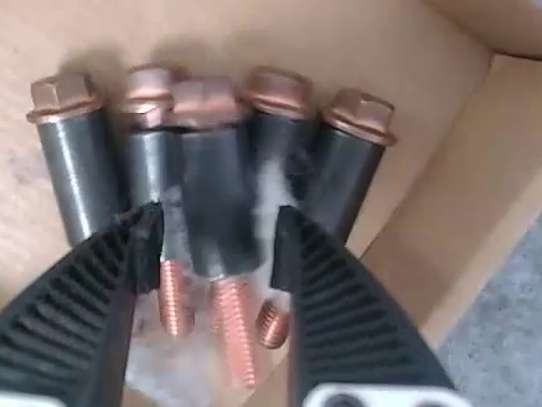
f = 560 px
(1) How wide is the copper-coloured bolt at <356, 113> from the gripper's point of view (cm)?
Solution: 1.7 centimetres
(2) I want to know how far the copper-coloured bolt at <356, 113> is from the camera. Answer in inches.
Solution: 6.1 inches
